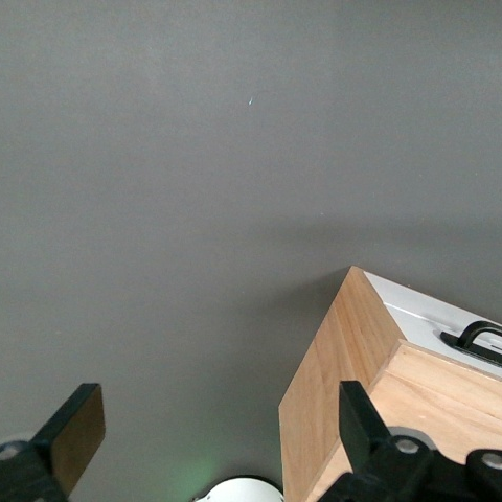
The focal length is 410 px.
With respect to the fingers, the black bar handle is located on the right.
The along-axis distance from the fingertips to the black bar handle works out to two hundred forty-one millimetres.
